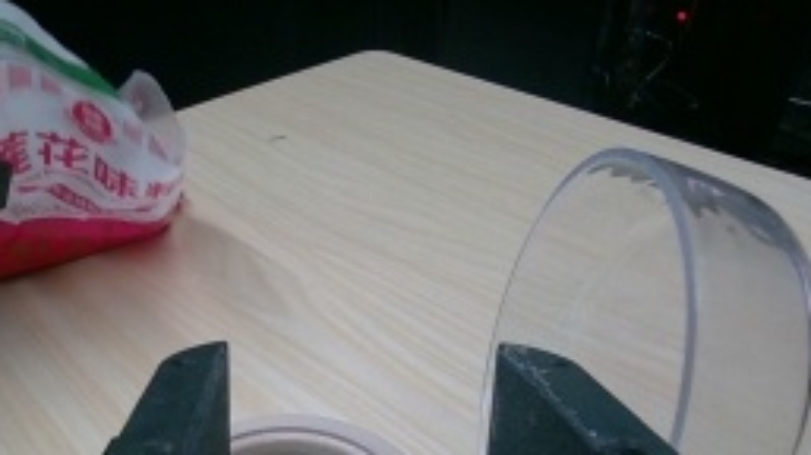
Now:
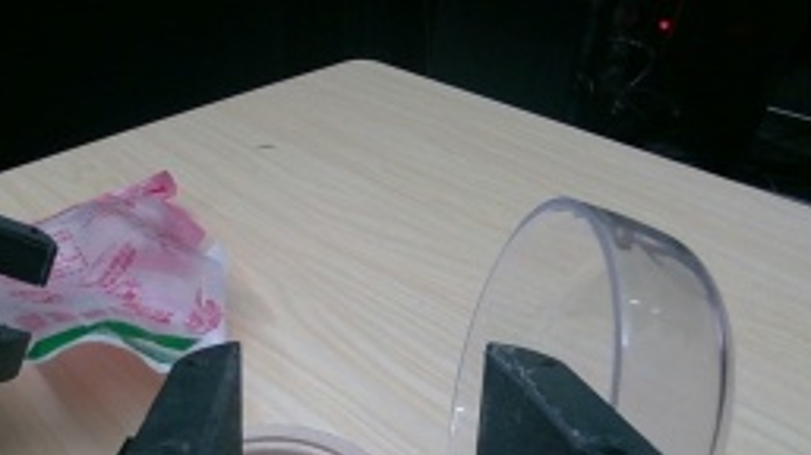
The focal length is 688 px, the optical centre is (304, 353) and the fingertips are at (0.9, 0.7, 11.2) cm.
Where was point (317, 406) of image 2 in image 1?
[332, 398]
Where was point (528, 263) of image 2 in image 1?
[568, 231]
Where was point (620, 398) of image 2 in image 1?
[695, 370]
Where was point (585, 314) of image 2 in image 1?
[644, 279]
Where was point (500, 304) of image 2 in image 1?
[533, 283]
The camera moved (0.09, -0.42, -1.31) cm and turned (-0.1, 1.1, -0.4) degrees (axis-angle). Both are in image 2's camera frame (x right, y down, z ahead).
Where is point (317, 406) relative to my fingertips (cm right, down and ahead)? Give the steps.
In image 1: (332, 398)
Lens distortion: small
Corrected for the turn = (332, 398) rotated by (0.1, -1.1, 0.4) degrees = (318, 397)
Parallax in y = 397 - 406 = -9 px, too small to triangulate
Depth ≈ 33.6 cm
Right of the camera = (x - centre x) * depth / focal length = (317 - 304) * 33.6 / 688 = 0.6 cm
Down from the camera = (y - centre y) * depth / focal length = (406 - 353) * 33.6 / 688 = 2.6 cm
From the fingertips = (right, down, depth) - fingertips = (0.6, 2.6, 33.6) - (0.9, 0.7, 11.2) = (-0.3, 1.9, 22.4) cm
If I closed now, would that point be between the fingertips? no
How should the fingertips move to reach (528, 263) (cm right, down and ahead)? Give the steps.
In image 1: (568, 231)
Lens distortion: small
Corrected for the turn = (568, 231) rotated by (0.1, -1.1, 0.4) degrees = (554, 232)
Parallax in y = 232 - 263 = -31 px
Pixels from centre = 232 - 353 = -121 px
Depth = (focal length * move down - pixels from centre * move ahead) / parallax = (688 * (-0.42) - (-121) * (-1.31)) / (-31) = (-288.96 - 158.51) / (-31) = -447.47 / (-31) = 14.4 cm
Right of the camera = (x - centre x) * depth / focal length = (528 - 304) * 14.4 / 688 = 4.7 cm
Down from the camera = (y - centre y) * depth / focal length = (263 - 353) * 14.4 / 688 = -1.9 cm
From the fingertips = (right, down, depth) - fingertips = (4.7, -1.9, 14.4) - (0.9, 0.7, 11.2) = (3.8, -2.6, 3.2) cm
If I closed now, would that point be between the fingertips? no
